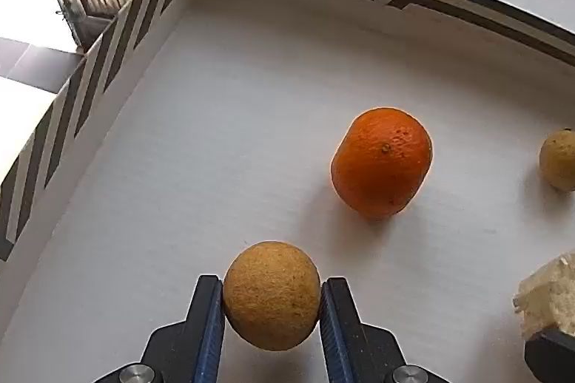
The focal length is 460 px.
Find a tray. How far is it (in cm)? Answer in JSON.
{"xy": [194, 133], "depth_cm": 16.4}
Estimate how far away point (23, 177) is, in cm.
12.3
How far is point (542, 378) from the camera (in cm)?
10.5
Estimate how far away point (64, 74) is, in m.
1.190
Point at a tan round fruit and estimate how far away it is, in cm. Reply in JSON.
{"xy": [273, 283], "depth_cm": 10.7}
